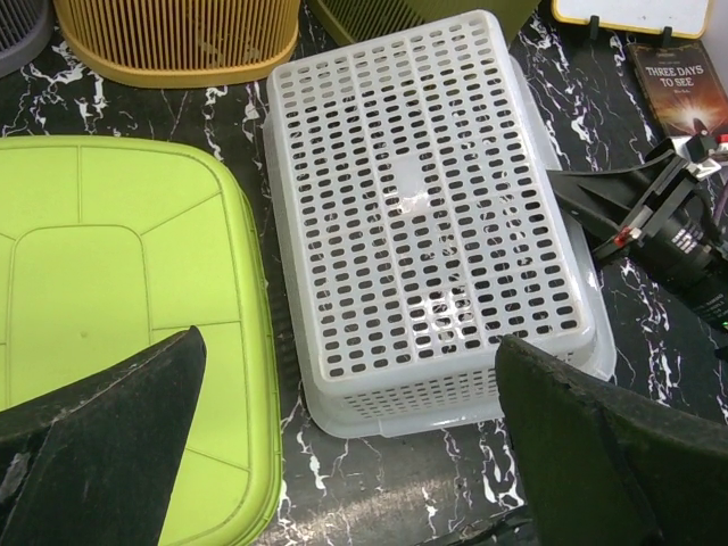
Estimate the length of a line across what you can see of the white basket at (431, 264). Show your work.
Physical span: about 34.0 cm
Opposite edges: (368, 41), (474, 421)
Span in pixels = sqrt((474 - 368)^2 + (421 - 41)^2) = 395 px
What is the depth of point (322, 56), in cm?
43.1
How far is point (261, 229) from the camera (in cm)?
48.1
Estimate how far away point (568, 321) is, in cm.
32.0
